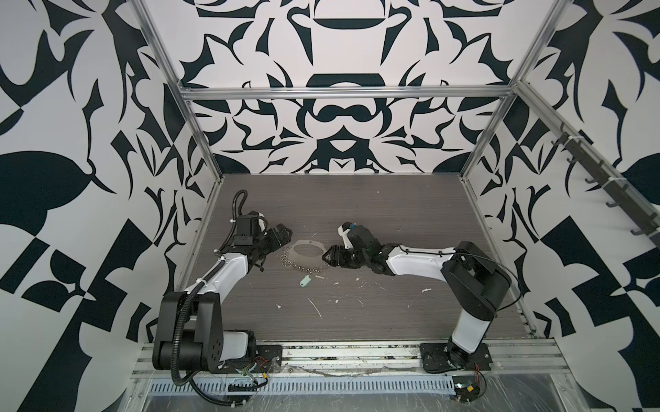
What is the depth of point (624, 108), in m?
0.602
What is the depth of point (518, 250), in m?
0.922
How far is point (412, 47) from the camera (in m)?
0.847
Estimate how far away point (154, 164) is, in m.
0.834
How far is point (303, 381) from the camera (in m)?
0.720
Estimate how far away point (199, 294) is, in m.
0.463
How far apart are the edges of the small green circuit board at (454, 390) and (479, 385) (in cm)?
6.9
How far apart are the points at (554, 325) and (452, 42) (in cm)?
93.3
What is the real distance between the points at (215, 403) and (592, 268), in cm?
104.2
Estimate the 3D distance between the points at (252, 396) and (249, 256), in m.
0.384
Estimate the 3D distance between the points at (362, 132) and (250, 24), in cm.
54.4
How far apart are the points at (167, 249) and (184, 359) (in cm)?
59.5
